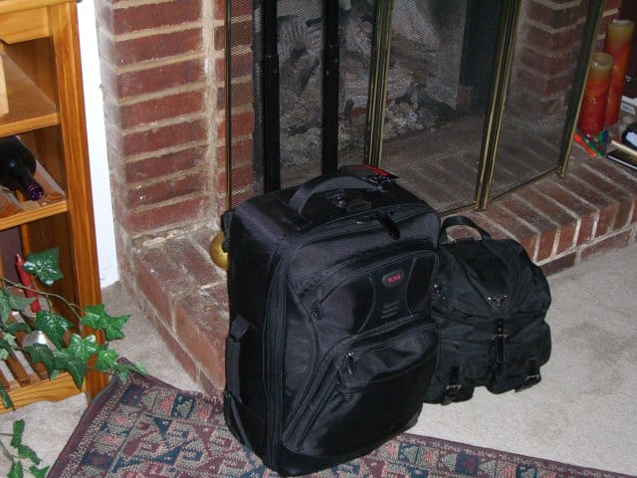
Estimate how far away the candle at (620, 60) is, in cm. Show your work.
Edges: (622, 19), (605, 126)
Actual span ≈ 31.7 cm
Apparent span = √((622 − 605)² + (126 − 19)²) = 108 px
Focal length ≈ 1010 px
Distance = focal length × actual span / apparent span = 1010 × 31.7 / 108 = 296.5 cm
